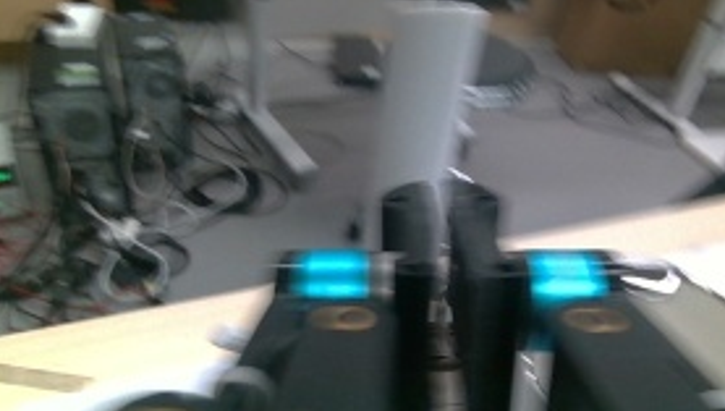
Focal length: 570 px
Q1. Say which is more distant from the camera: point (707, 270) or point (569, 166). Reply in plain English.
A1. Comparing point (569, 166) and point (707, 270), the more distant object is point (569, 166).

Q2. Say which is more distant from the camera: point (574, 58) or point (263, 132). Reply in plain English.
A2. Comparing point (263, 132) and point (574, 58), the more distant object is point (574, 58).

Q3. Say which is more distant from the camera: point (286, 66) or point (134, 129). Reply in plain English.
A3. Comparing point (134, 129) and point (286, 66), the more distant object is point (286, 66).

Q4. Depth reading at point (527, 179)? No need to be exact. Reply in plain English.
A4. Looking through the camera, point (527, 179) is about 1.8m away.

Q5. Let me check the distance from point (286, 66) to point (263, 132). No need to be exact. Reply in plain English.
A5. The straight-line distance between point (286, 66) and point (263, 132) is 0.6m.

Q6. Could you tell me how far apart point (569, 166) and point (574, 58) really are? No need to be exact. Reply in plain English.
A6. The real-world distance between point (569, 166) and point (574, 58) is approximately 0.9m.

